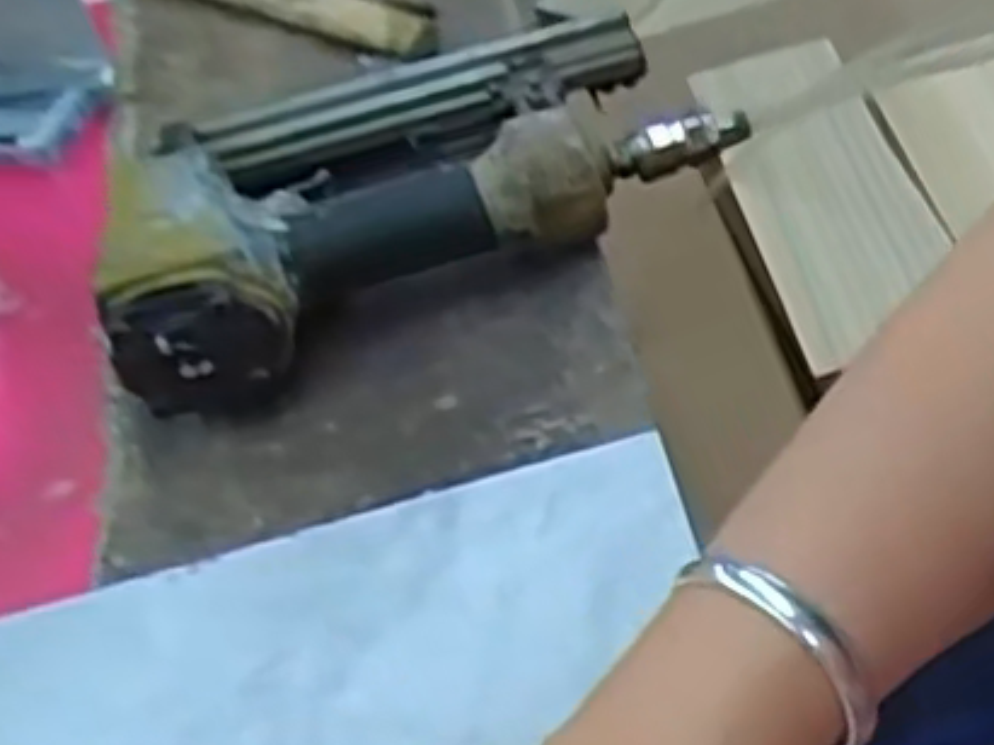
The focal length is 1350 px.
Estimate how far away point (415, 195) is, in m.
0.520
